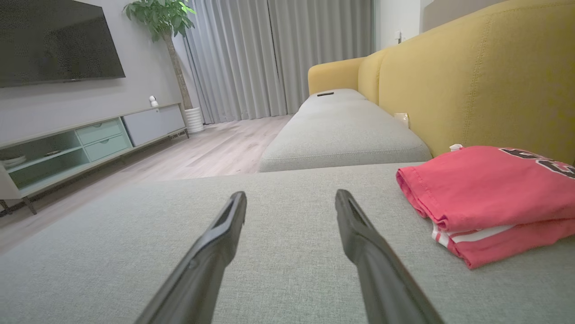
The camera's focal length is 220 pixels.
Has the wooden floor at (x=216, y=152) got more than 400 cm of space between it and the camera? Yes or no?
no
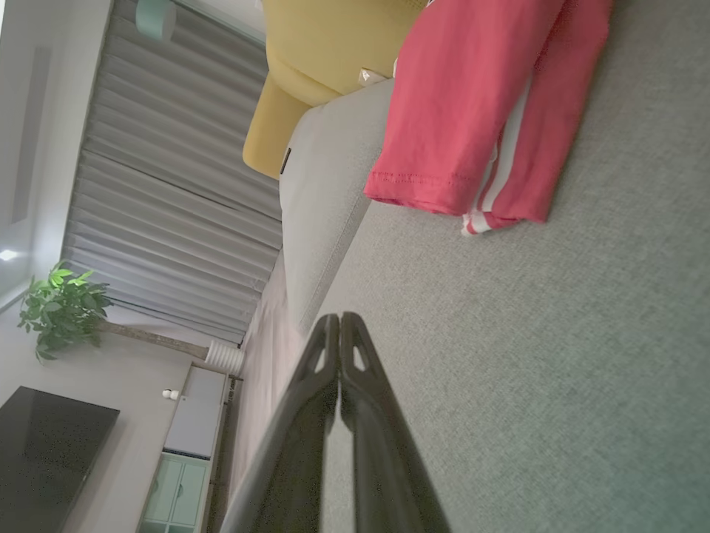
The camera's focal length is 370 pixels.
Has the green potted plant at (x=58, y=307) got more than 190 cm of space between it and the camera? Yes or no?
yes
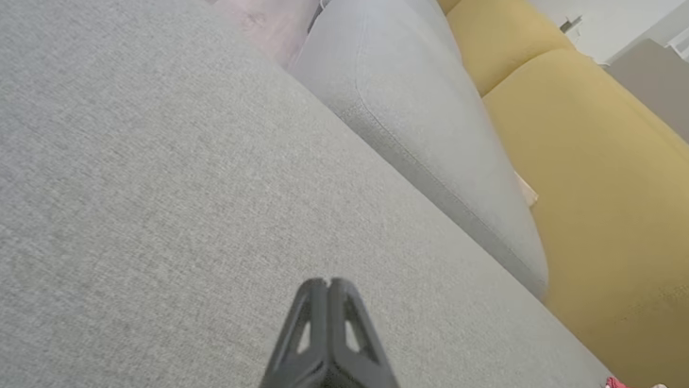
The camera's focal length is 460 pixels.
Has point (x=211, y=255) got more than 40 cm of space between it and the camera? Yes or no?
no
